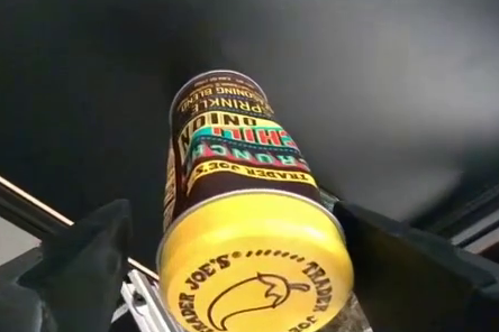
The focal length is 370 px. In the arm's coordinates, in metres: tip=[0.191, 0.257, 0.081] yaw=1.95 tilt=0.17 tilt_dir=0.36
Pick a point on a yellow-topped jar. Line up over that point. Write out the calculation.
Yellow-topped jar: pixel (253, 275)
Where the gripper would land: (236, 215)
Error right in the image ≈ 0.001 m
Error up in the image ≈ 0.006 m (measured in the arm's xy plane; from this camera angle, the point appears below the landing spot)
Image right, in the arm's axes = (cos(yaw), sin(yaw)) = (cos(1.95), sin(1.95)) = (-0.370, 0.929)
Image up, in the arm's axes = (-sin(yaw), cos(yaw)) = (-0.929, -0.370)
Move = error right × image right + error up × image up = 0.001 × (-0.370, 0.929) + 0.006 × (-0.929, -0.370) = (-0.006, -0.001) m
New position = tip + move = (0.191, 0.257) + (-0.006, -0.001) = (0.185, 0.256) m
Length of the move = √((-0.006)² + (-0.001)²) = 0.006 m
Lined up already (within 0.02 m)? 0.006 < 0.02, so yes
